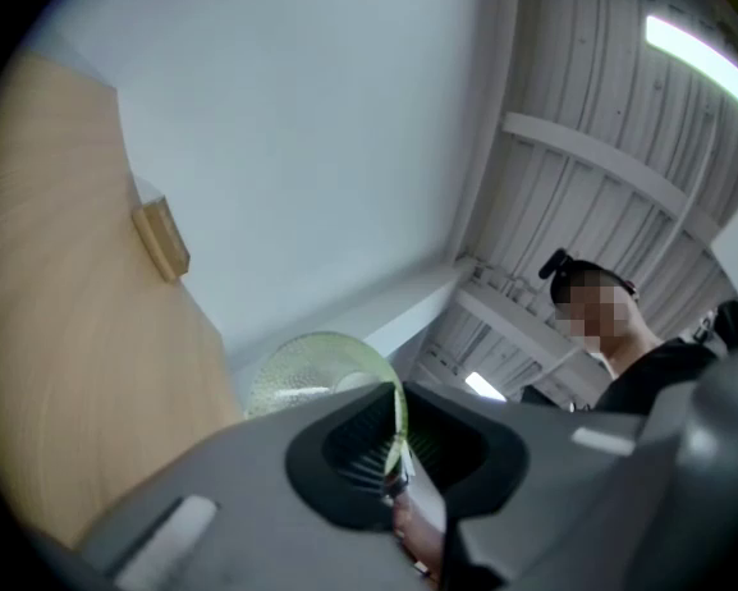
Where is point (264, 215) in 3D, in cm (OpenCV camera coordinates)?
(-38.7, -28.7, 63.3)

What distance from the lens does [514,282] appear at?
1.493 meters

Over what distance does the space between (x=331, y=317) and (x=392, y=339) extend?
48.1 centimetres

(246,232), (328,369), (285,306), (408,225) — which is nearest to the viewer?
(328,369)

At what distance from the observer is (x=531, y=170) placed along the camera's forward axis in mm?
973

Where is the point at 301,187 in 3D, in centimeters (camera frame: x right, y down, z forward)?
(-26.0, -40.1, 64.7)

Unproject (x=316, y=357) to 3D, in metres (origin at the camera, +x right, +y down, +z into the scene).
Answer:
(-0.035, 0.042, 0.125)

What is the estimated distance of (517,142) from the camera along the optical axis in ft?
3.095

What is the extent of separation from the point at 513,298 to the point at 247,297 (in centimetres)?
208.6

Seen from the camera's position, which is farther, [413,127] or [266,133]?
[413,127]

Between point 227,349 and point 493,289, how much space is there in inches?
85.34

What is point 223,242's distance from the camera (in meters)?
0.595

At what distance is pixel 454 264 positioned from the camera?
5.443ft

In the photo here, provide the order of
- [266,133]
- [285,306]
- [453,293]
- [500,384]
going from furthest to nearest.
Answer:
1. [500,384]
2. [453,293]
3. [285,306]
4. [266,133]

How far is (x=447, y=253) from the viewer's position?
1.590 m

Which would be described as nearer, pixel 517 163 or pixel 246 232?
pixel 246 232

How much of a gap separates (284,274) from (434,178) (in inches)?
38.69

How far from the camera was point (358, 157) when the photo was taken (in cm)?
68.7

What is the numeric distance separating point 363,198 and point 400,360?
2.457 m

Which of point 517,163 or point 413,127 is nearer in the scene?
point 413,127

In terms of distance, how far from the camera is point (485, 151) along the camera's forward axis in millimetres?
931

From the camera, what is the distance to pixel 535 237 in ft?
3.879

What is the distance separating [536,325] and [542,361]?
33.6cm
